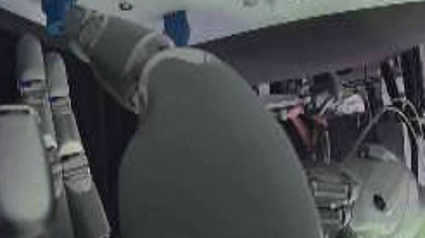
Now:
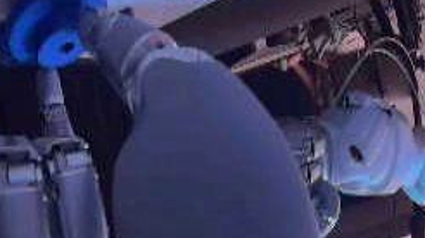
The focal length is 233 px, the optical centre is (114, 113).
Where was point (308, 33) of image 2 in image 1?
[311, 88]
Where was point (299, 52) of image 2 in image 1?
[300, 105]
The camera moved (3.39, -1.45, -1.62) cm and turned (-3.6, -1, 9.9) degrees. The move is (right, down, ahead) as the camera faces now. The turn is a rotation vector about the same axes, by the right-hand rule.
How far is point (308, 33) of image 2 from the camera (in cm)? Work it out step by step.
In image 1: (311, 88)
Lens distortion: too large to triangulate
Depth ~ 104.2 cm
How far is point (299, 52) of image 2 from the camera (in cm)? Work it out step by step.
In image 1: (300, 105)
Lens distortion: too large to triangulate
Depth ~ 113.0 cm
